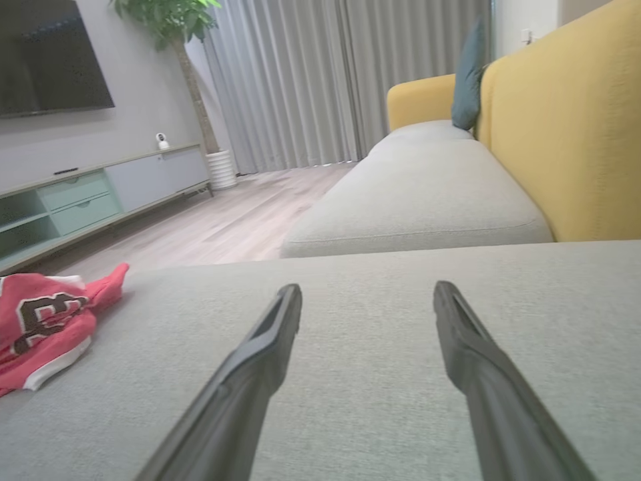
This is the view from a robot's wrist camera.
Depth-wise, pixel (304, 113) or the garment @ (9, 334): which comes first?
garment @ (9, 334)
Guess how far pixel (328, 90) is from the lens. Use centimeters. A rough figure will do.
367
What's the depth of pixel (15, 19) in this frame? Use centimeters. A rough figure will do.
218
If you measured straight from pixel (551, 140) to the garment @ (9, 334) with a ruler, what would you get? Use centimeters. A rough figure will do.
85
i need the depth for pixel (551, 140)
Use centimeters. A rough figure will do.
60
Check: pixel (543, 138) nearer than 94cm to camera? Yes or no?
yes
